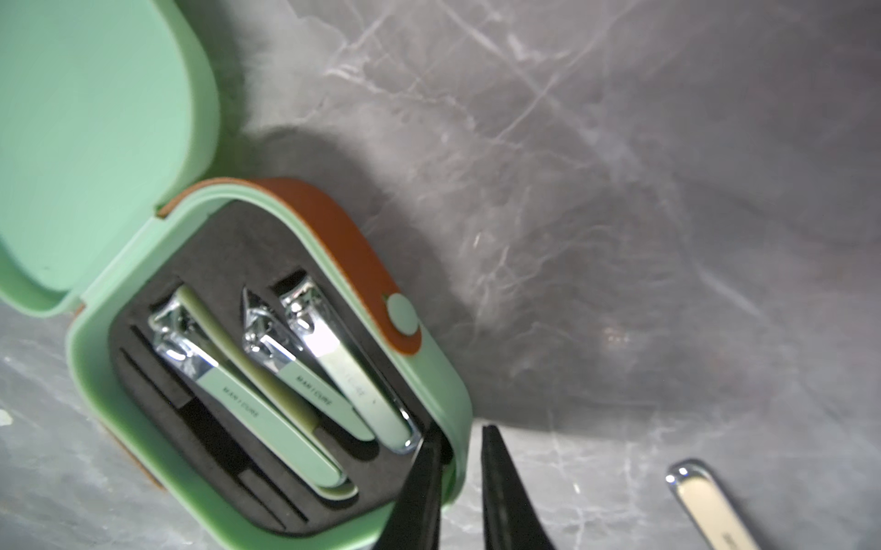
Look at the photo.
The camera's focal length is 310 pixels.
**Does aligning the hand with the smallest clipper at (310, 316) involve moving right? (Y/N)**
N

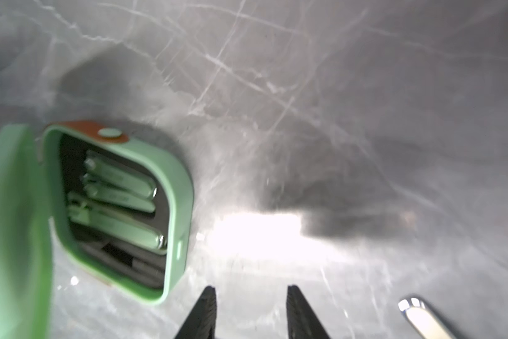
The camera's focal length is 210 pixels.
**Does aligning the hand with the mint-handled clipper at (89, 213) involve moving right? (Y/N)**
N

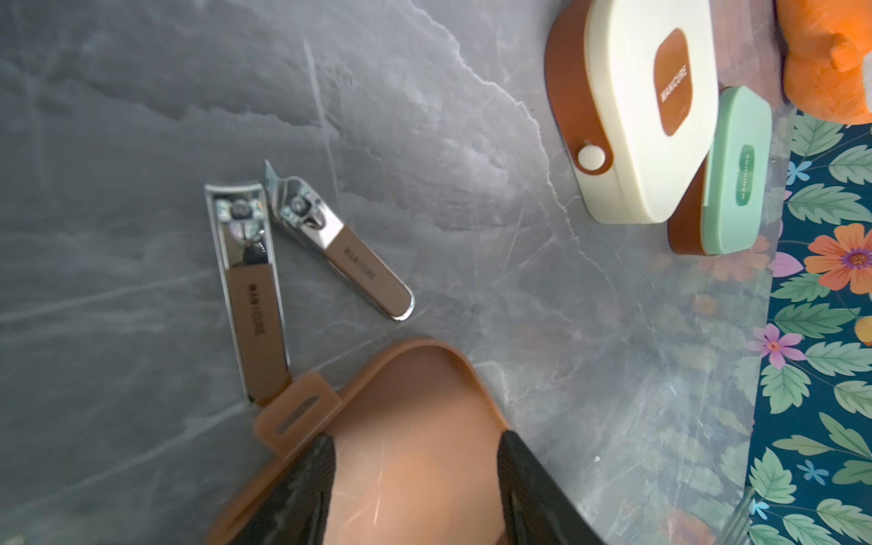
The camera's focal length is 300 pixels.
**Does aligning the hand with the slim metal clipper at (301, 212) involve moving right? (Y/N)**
N

